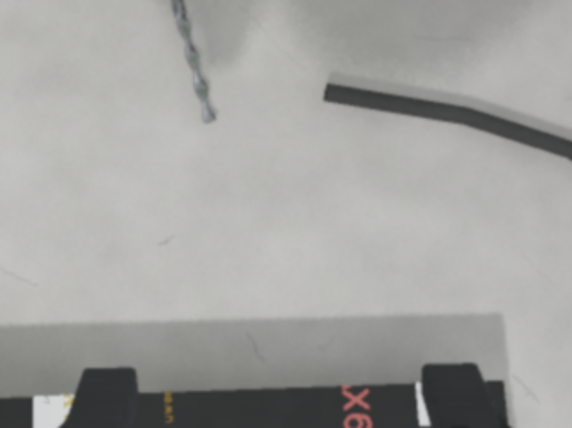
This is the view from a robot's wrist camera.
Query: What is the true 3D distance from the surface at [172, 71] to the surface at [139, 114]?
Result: 1.8 centimeters or so.
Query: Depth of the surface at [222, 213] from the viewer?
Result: Roughly 26.1 centimeters.
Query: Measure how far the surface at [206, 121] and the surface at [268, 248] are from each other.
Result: It's about 4.5 centimeters.
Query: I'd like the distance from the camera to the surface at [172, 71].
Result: Maybe 27.0 centimeters.
